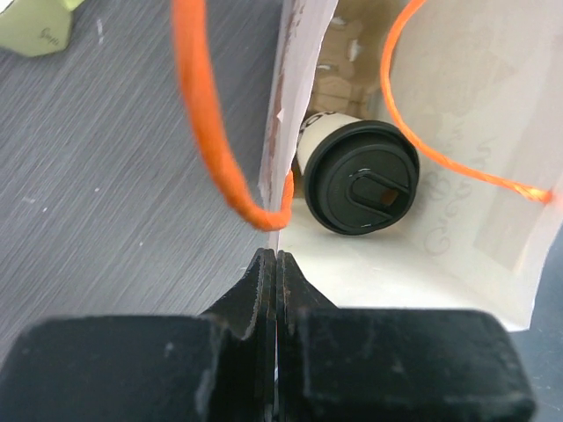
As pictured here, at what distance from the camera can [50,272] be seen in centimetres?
36.6

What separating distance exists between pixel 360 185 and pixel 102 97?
0.932ft

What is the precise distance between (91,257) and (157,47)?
0.765ft

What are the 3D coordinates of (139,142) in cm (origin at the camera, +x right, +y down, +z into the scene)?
(-15.1, -7.4, 36.4)

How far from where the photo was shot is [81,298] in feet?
1.23

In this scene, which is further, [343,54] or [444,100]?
[343,54]

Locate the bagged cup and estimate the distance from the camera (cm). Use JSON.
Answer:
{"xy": [365, 188], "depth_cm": 23.2}

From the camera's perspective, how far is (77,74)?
0.34 metres

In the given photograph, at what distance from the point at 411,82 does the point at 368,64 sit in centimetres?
9.5

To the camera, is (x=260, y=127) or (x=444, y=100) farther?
(x=260, y=127)

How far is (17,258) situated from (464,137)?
1.403 feet

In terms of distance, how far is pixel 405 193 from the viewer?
0.23 metres

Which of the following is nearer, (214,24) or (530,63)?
(530,63)

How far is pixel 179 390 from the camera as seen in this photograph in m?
0.03

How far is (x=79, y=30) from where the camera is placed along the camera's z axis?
13.37 inches

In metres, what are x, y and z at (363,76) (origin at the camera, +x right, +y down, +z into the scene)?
(0.081, -0.136, 0.343)

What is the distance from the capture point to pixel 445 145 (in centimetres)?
22.7

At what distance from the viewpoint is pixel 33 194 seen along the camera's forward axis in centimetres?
35.3
